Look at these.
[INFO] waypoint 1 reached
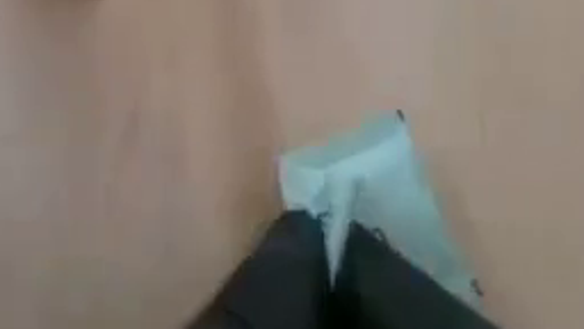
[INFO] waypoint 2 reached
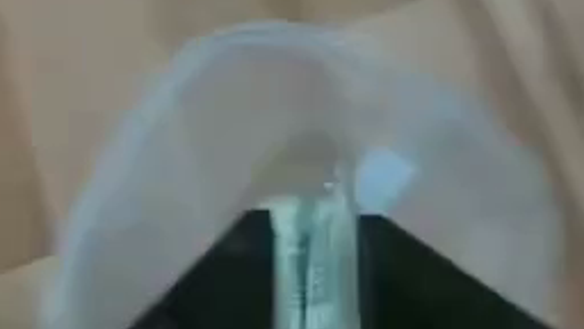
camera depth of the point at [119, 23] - 8.5 in
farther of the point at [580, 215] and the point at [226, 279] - The point at [580, 215]
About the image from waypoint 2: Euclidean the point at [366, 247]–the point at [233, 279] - 0.9 in
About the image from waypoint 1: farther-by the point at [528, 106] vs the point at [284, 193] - 1.4 in
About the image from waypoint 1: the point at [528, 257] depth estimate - 6.0 in
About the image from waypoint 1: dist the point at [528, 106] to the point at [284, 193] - 2.6 in
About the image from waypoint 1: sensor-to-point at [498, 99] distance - 6.4 in
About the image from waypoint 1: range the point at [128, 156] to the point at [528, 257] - 3.3 in
